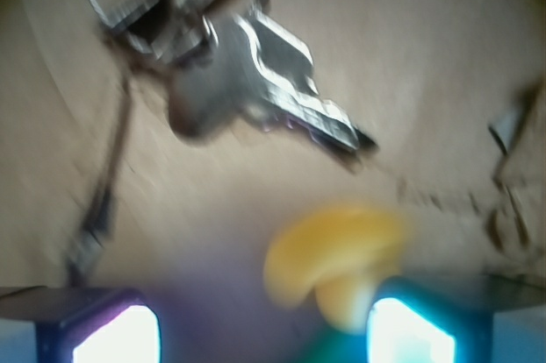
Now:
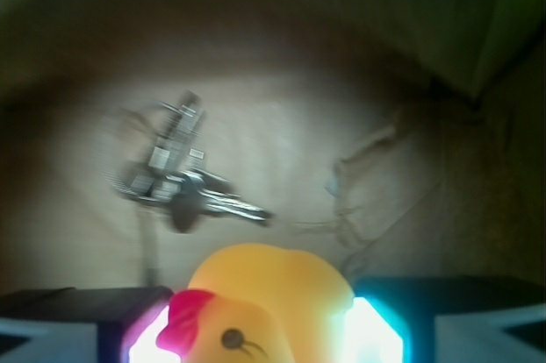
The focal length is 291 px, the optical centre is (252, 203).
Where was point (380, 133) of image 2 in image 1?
out of view
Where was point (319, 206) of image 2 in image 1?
[468, 159]
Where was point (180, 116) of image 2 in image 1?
out of view
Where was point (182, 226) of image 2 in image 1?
[192, 128]
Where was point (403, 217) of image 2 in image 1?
out of view
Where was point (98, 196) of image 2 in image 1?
[60, 40]
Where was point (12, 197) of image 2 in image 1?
out of view
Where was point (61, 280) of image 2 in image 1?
out of view
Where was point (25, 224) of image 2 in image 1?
out of view
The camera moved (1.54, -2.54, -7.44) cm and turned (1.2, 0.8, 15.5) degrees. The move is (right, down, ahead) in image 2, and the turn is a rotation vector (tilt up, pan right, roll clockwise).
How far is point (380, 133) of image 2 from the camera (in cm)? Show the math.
Same point in image 1: out of view, so can't triangulate
Estimated depth: about 13.8 cm
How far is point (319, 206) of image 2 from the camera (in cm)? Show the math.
Same point in image 1: (468, 159)
Lens distortion: too large to triangulate
Estimated depth: about 14.6 cm
